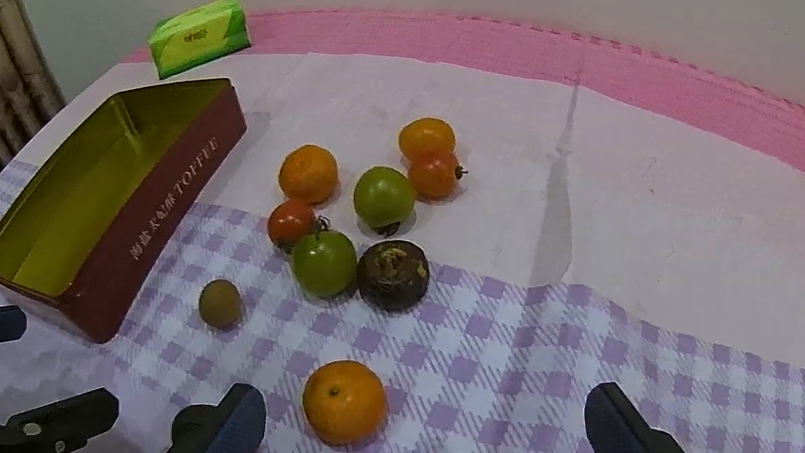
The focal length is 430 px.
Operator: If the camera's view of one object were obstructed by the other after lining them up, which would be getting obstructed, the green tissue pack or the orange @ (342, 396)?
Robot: The green tissue pack
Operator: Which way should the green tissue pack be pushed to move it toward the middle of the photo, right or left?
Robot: Right
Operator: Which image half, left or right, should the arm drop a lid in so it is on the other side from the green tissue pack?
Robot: Right
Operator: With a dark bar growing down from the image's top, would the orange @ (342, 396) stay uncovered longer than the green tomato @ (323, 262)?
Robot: Yes
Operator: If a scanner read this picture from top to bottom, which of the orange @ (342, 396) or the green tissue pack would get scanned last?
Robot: The orange
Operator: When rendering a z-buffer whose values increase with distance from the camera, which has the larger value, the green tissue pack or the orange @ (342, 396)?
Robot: The green tissue pack
